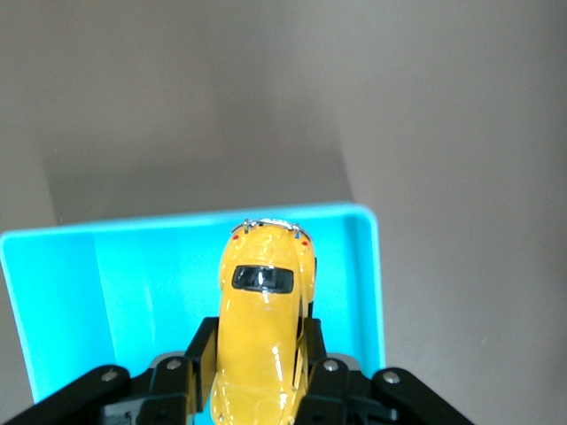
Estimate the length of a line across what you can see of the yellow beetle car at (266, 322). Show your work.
Physical size ≈ 3.6 cm
Edge pixels: (219, 320), (302, 325)
Apparent size = √((302 − 219)² + (325 − 320)²) = 83 px
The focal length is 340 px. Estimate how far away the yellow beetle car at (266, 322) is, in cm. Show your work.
Distance from the camera = focal length × physical size / apparent size = 340 × 3.6 / 83 = 14.7 cm
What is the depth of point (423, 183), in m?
0.318
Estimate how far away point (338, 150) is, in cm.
32.2
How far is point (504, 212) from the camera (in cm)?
31.3
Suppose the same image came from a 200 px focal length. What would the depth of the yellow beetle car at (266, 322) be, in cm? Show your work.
Distance from the camera = focal length × physical size / apparent size = 200 × 3.6 / 83 = 8.7 cm
